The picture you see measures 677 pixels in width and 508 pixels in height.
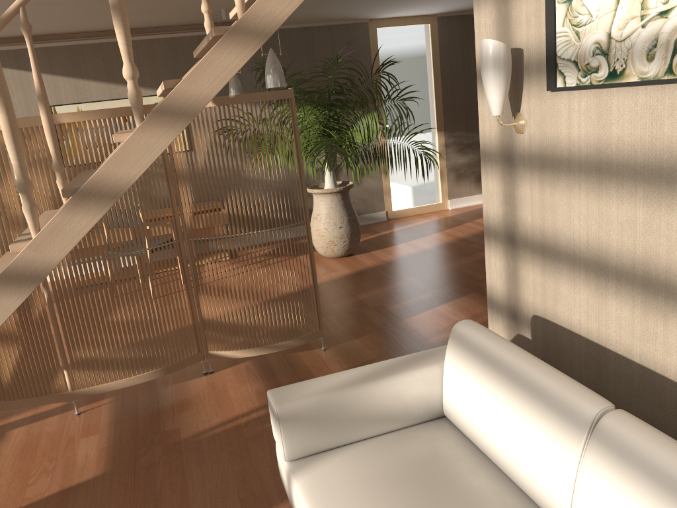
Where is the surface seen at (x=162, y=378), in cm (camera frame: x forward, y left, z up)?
(367, 110, -78)

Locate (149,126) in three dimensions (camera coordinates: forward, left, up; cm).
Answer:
(210, 68, 46)

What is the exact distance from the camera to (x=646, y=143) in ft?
5.55

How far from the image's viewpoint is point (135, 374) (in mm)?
3401

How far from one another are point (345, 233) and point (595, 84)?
13.2 feet

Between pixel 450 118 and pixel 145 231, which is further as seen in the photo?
pixel 450 118

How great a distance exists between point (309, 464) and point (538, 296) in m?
1.10

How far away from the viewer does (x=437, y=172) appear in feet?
24.8

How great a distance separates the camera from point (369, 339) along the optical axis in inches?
153

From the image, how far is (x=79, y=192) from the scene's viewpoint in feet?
6.79

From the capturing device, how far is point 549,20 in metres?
1.95

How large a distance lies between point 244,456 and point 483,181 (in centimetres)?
167

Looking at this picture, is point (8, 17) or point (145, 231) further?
point (145, 231)

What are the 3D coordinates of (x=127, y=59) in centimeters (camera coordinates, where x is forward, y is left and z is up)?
(204, 73, 68)

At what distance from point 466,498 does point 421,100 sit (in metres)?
6.18

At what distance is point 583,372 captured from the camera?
2149 millimetres

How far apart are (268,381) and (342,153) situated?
217 centimetres

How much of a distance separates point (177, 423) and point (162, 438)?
0.14m

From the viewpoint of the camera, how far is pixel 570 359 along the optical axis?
221 cm

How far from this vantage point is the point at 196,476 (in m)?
2.63

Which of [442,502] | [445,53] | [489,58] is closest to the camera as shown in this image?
[442,502]

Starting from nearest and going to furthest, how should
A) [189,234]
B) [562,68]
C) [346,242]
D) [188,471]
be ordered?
[562,68] < [188,471] < [189,234] < [346,242]
